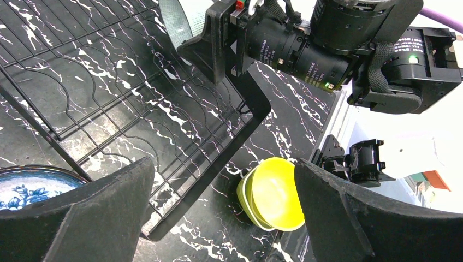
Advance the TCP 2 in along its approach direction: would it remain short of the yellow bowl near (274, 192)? yes
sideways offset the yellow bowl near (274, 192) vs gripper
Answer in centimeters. right: 8.5 cm
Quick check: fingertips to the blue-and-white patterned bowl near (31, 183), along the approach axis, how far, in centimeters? 1.4 cm
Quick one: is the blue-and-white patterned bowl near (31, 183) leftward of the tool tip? yes
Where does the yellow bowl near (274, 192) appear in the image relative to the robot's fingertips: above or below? below
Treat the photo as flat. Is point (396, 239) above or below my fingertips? below
